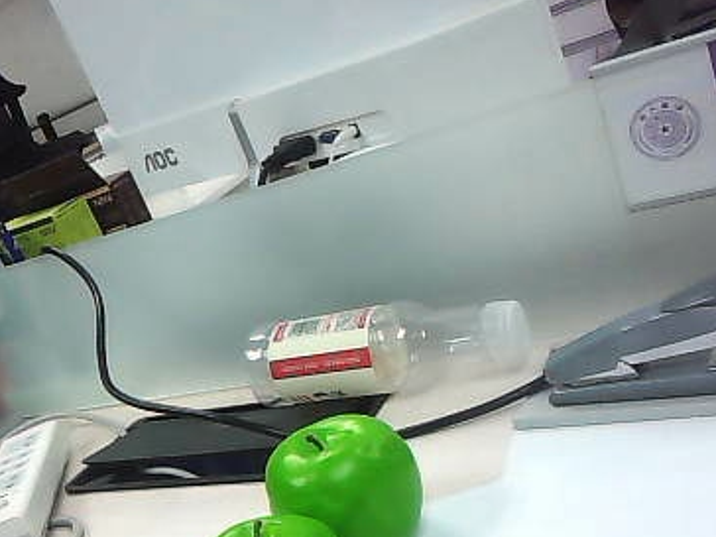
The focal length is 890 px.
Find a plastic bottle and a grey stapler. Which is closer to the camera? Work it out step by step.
Plastic bottle: at (390, 347), depth ≈ 61.9 cm
Grey stapler: at (693, 343), depth ≈ 48.0 cm
Comparison: 48.0 < 61.9
Closer: grey stapler
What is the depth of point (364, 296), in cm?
67.6
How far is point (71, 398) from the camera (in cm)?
91.5
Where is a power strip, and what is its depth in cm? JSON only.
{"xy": [2, 528], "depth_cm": 62.9}
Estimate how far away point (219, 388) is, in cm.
80.5
